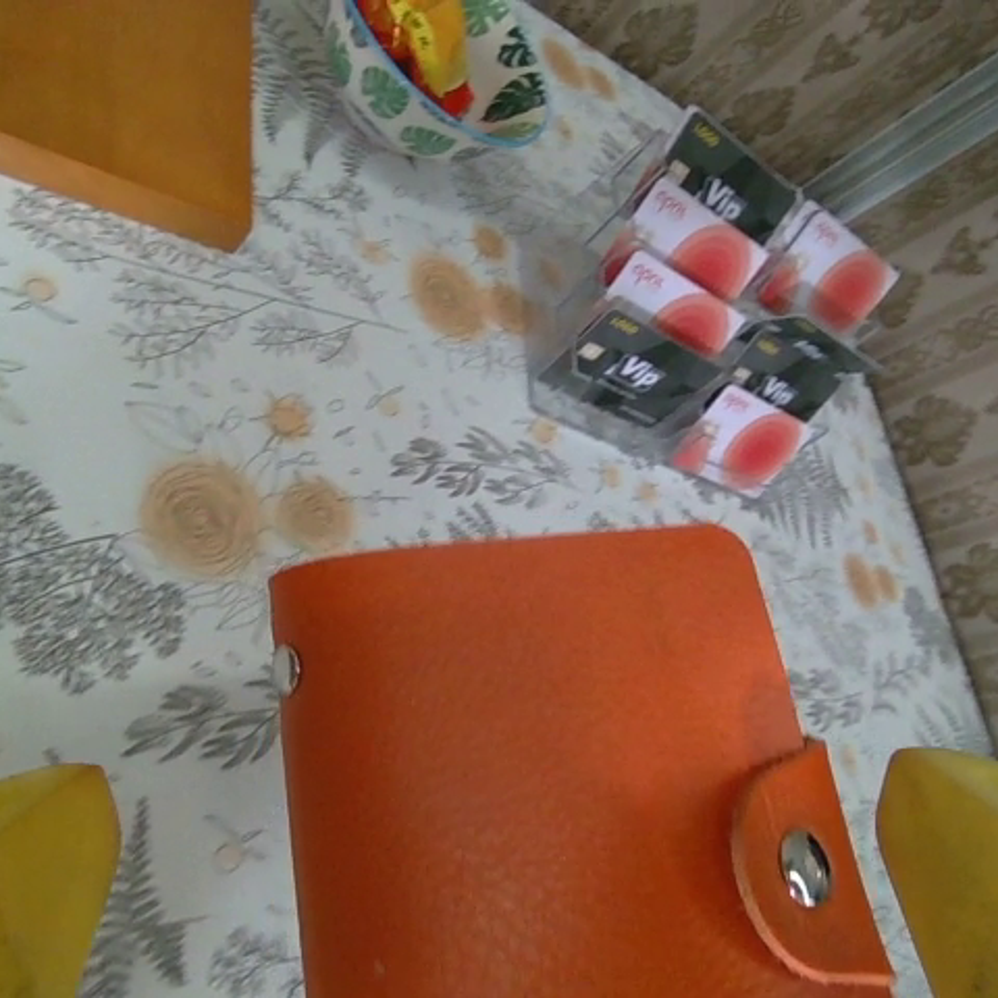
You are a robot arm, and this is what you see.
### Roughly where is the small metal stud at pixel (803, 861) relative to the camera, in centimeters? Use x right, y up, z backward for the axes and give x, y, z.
4.3, -4.8, -10.7

